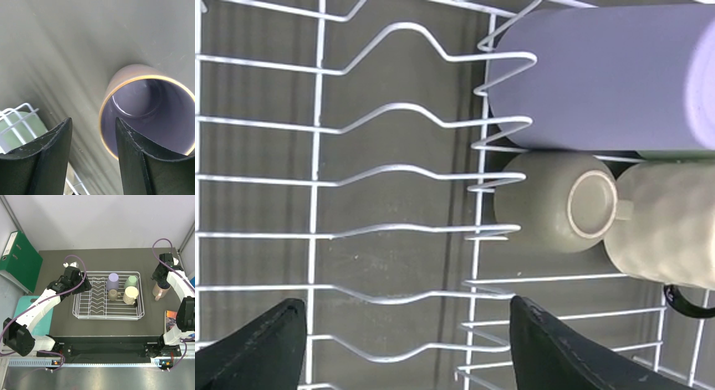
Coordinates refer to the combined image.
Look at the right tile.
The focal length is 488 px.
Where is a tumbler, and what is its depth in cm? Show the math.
Position in the image: (621, 78)
Edges: (634, 6), (634, 149)
Apparent size = 149 - 6 = 143 px
Real size ≈ 6.6 cm
Distance from the camera = focal length * real size / apparent size = 488 * 6.6 / 143 = 22.5 cm
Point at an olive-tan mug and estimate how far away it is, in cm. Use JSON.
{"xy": [552, 203], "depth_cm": 27.7}
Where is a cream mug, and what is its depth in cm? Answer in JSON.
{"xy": [701, 227], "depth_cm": 29.3}
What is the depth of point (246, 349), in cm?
10.1
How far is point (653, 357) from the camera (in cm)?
43.3
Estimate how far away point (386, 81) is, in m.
0.298
